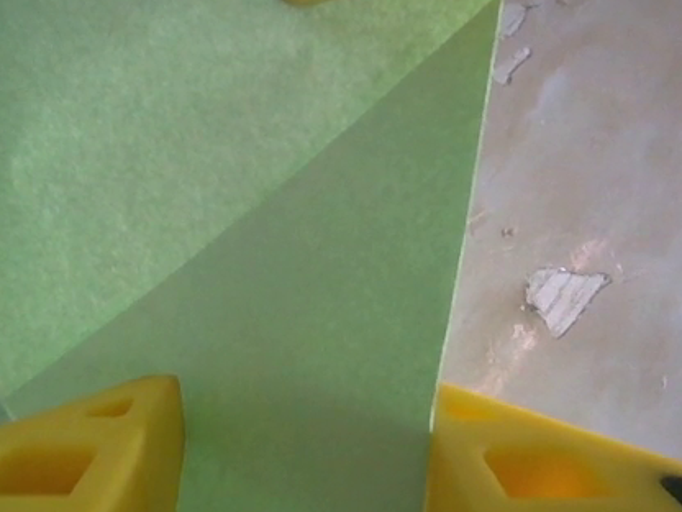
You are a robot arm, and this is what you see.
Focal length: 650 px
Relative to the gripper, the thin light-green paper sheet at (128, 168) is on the left.
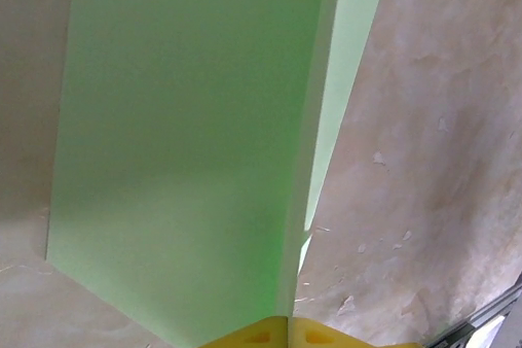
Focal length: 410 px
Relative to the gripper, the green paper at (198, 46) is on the left.
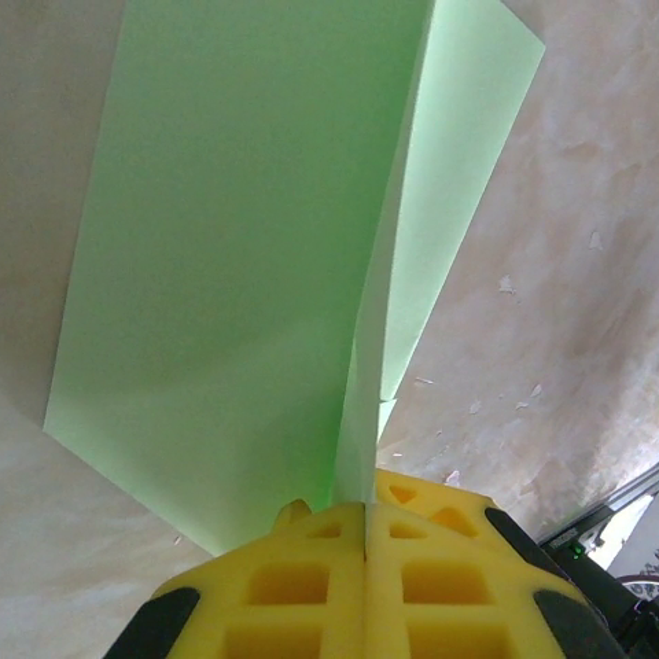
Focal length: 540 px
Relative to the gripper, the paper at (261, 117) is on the left.
